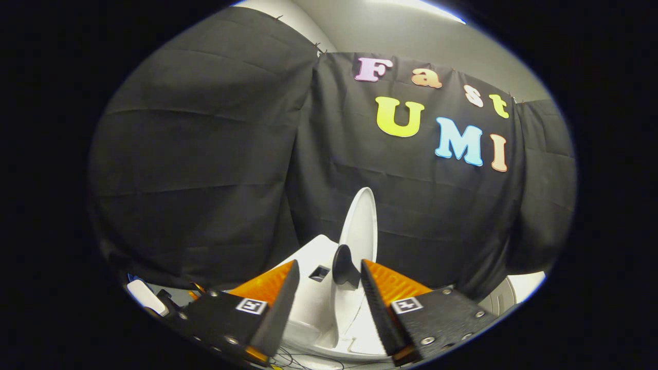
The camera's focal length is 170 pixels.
How far off is pixel (253, 107) from whoever took this picture? Round it.
~70 centimeters

How far off is pixel (437, 219) from whoever took this picture? Round it.
~90 centimeters

How far off is pixel (468, 146) from whoever took this picture? Round it.
~82 centimeters

How far off is pixel (192, 189) from whoever took this picture? Round it.
~51 centimeters

